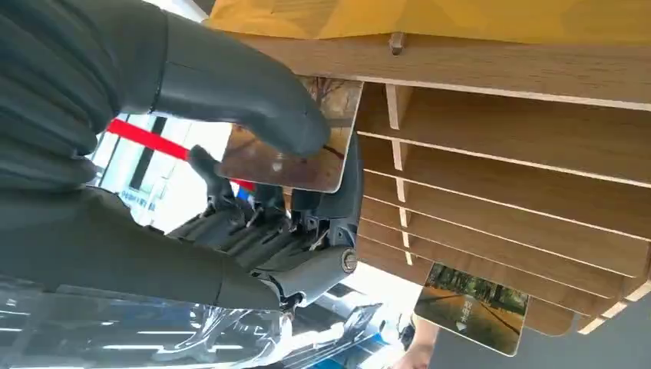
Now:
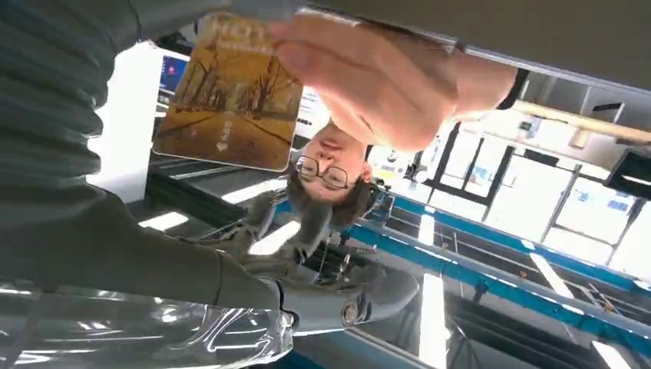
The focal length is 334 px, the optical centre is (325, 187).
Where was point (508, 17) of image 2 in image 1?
out of view
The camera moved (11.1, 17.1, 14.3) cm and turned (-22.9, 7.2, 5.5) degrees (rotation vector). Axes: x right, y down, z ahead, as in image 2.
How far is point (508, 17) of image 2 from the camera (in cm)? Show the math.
Match in image 1: out of view, so can't triangulate
Estimated depth ~ 15.3 cm
